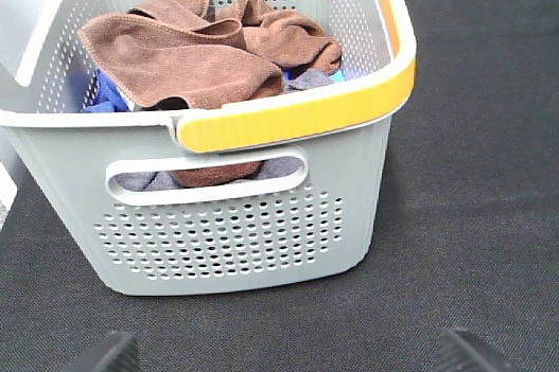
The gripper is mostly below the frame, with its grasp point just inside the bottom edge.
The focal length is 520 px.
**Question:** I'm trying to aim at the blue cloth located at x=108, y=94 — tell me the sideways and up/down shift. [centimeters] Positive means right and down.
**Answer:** (-15.9, -1.7)

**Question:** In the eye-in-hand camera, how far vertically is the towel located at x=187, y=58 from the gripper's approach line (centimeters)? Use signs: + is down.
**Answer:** -5.1

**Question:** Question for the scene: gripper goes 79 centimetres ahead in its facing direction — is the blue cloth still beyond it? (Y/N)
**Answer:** N.

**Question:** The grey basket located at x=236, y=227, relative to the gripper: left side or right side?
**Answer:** left

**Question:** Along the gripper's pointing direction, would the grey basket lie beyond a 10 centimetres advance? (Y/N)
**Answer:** Y.

